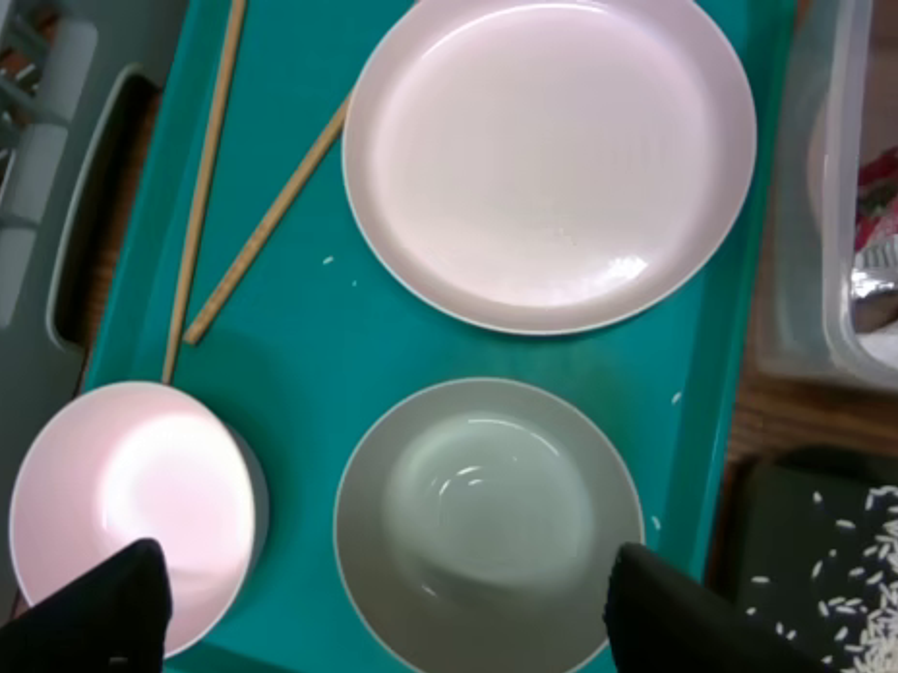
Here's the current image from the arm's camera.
gripper-frame up/down to the round white plate seen at (552, 126):
4.2 cm up
nearer to end effector the round grey metal bowl seen at (488, 503) vs the small round white bowl seen at (140, 470):
The round grey metal bowl
the smooth teal rectangular plastic tray seen at (324, 345) sideways distance from gripper:
3.2 cm left
the round white plate seen at (552, 126) forward distance from tips along the gripper's axis:
24.8 cm
end effector lateral offset to the round white plate seen at (552, 126):
7.9 cm right
